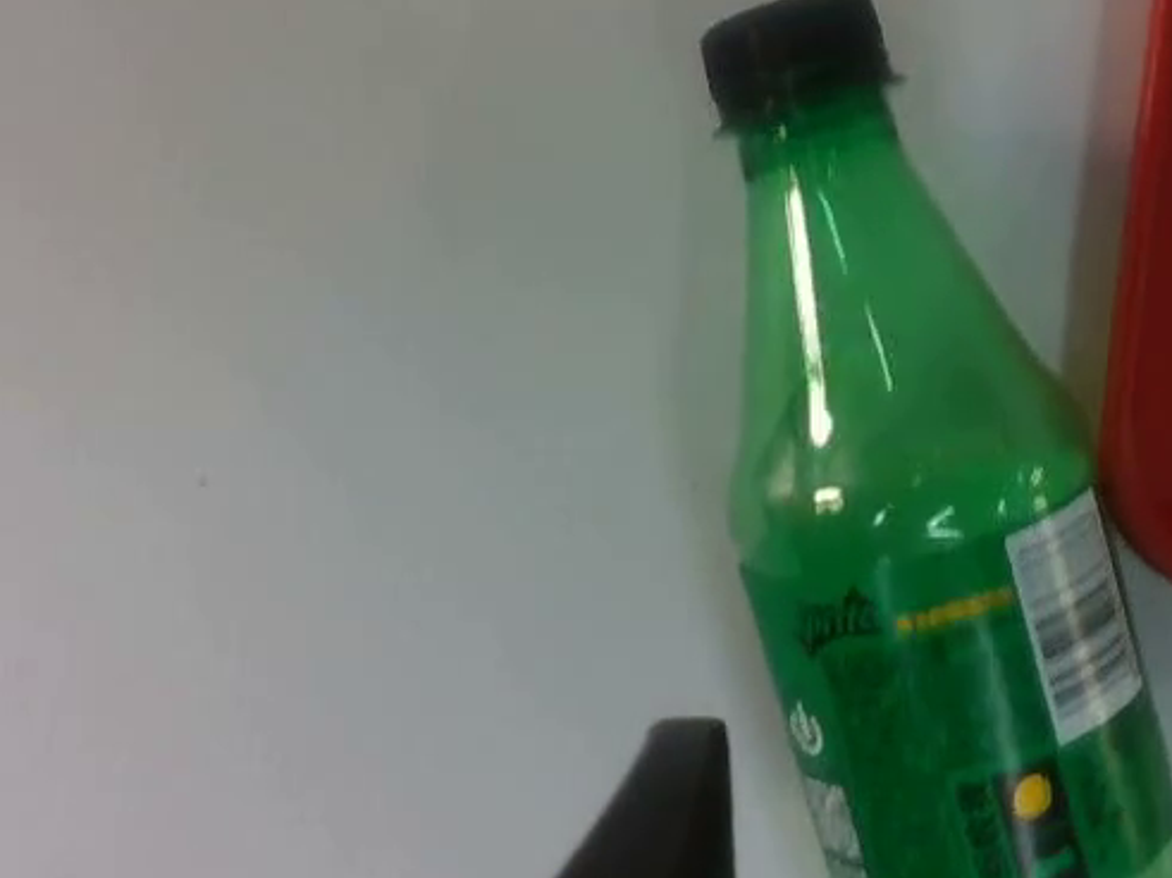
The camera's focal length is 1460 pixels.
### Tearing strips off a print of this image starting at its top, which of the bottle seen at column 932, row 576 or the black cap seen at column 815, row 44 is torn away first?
The black cap.

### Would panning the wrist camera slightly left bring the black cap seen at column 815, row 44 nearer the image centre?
No.

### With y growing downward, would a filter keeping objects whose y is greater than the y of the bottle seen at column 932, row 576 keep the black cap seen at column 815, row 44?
No.

